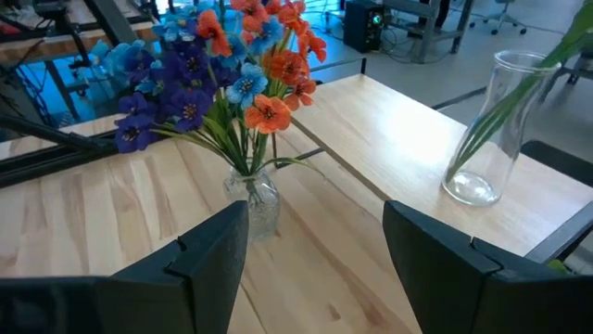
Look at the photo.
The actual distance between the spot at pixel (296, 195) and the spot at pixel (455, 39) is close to 373 cm.
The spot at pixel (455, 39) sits 341 cm from the camera.
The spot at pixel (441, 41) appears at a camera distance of 355 cm.
